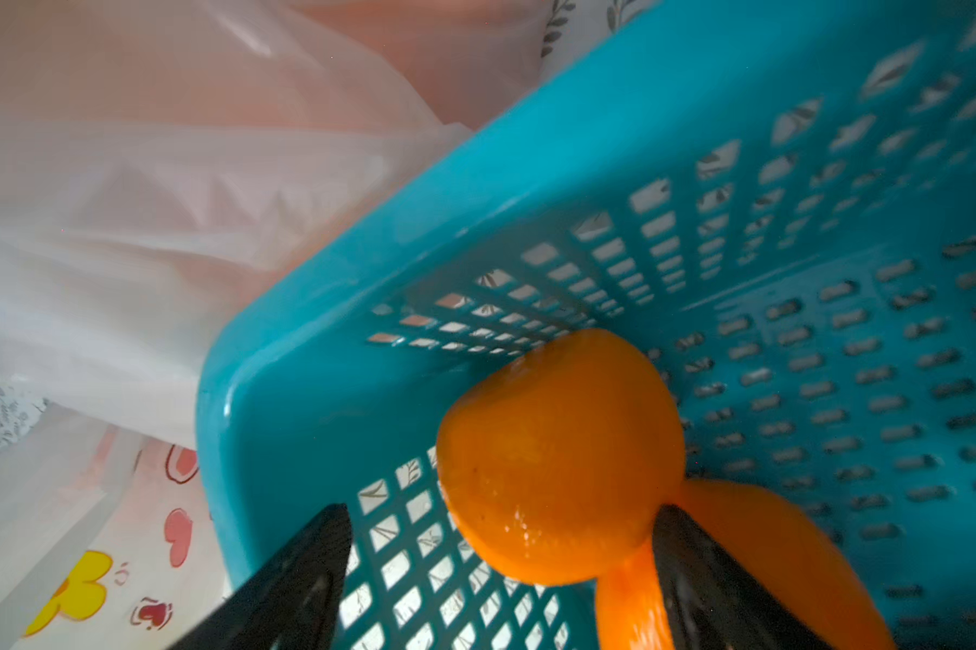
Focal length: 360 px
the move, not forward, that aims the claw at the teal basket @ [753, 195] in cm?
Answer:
right 5.0 centimetres / up 7.6 centimetres
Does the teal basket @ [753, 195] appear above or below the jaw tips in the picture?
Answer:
above
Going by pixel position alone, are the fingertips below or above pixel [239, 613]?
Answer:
above
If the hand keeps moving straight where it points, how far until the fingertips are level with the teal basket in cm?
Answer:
1.4 centimetres
